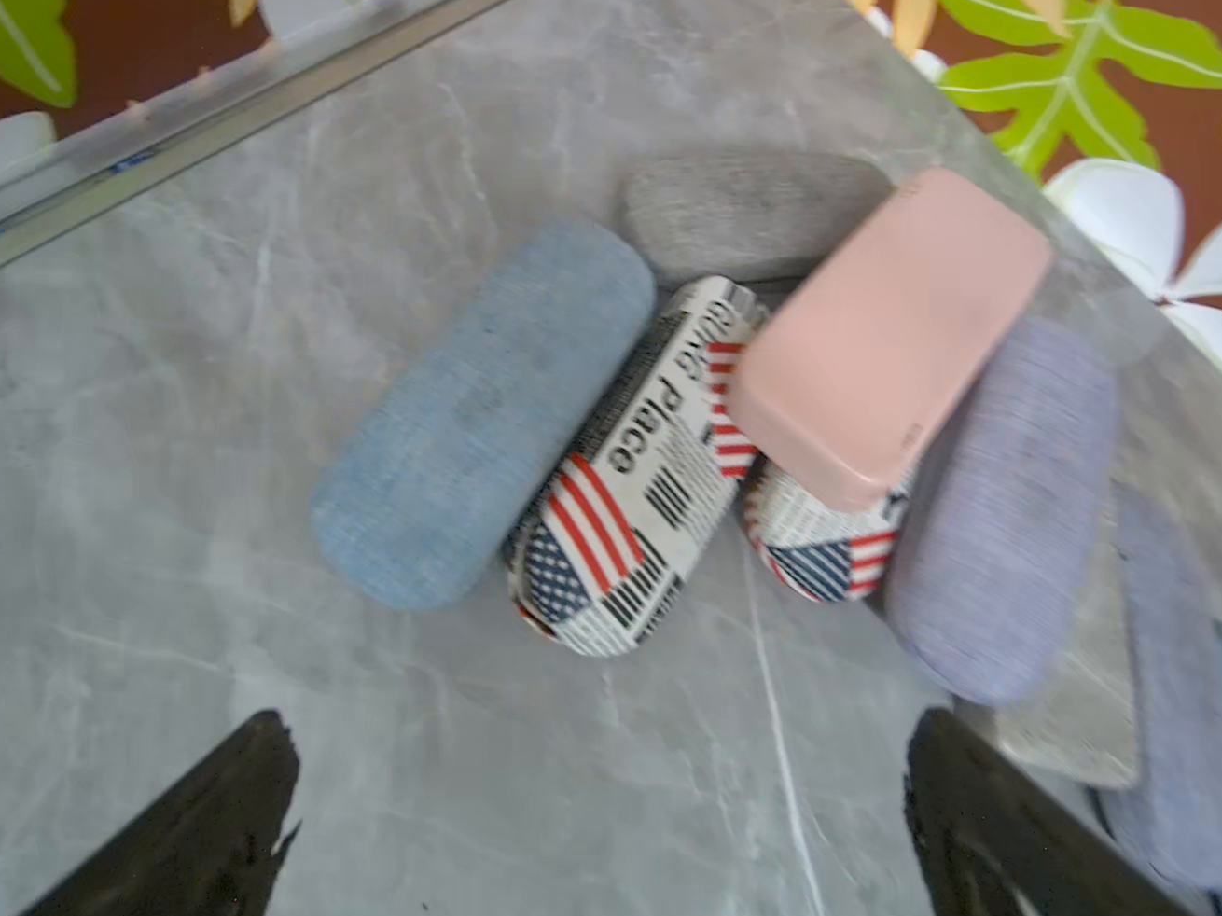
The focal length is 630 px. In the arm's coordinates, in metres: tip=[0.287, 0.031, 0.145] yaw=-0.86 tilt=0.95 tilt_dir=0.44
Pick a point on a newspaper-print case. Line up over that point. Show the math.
Newspaper-print case: pixel (628, 501)
Spot straight below the gripper: (456, 725)
Gap right in the picture ≈ 0.048 m
Gap up in the picture ≈ 0.067 m
Picture right, in the arm's axes = (cos(yaw), sin(yaw)) = (cos(-0.86), sin(-0.86)) = (0.652, -0.758)
Picture up, in the arm's axes = (-sin(yaw), cos(yaw)) = (0.758, 0.652)
Move = gap right × picture right + gap up × picture up = 0.048 × (0.652, -0.758) + 0.067 × (0.758, 0.652) = (0.082, 0.007) m
Goal = tip + move = (0.287, 0.031) + (0.082, 0.007) = (0.369, 0.038) m
Length of the move = √(0.082² + 0.007²) = 0.082 m
Lined up already (within 0.02 m)? 0.082 ≥ 0.02, so no
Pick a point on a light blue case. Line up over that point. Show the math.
Light blue case: pixel (482, 413)
Spot straight below the gripper: (456, 725)
Gap right in the picture ≈ -0.005 m (as if seen from straight overhead; perspective puts the point's pixel right of the landing spot)
Gap up in the picture ≈ 0.090 m
Picture right, in the arm's axes = (cos(yaw), sin(yaw)) = (cos(-0.86), sin(-0.86)) = (0.652, -0.758)
Picture up, in the arm's axes = (-sin(yaw), cos(yaw)) = (0.758, 0.652)
Move = gap right × picture right + gap up × picture up = -0.005 × (0.652, -0.758) + 0.090 × (0.758, 0.652) = (0.065, 0.062) m
Goal = tip + move = (0.287, 0.031) + (0.065, 0.062) = (0.352, 0.093) m
Length of the move = √(0.065² + 0.062²) = 0.090 m
Lined up already (within 0.02 m)? 0.090 ≥ 0.02, so no
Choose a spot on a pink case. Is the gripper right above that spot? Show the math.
Pink case: pixel (889, 325)
Spot straight below the gripper: (456, 725)
Gap right in the picture ≈ 0.143 m
Gap up in the picture ≈ 0.130 m
Picture right, in the arm's axes = (cos(yaw), sin(yaw)) = (cos(-0.86), sin(-0.86)) = (0.652, -0.758)
Picture up, in the arm's axes = (-sin(yaw), cos(yaw)) = (0.758, 0.652)
Move = gap right × picture right + gap up × picture up = 0.143 × (0.652, -0.758) + 0.130 × (0.758, 0.652) = (0.192, -0.024) m
Goal = tip + move = (0.287, 0.031) + (0.192, -0.024) = (0.479, 0.007) m
Length of the move = √(0.192² + (-0.024)²) = 0.193 m
Lined up (within 0.02 m)? 0.193 ≥ 0.02, so no
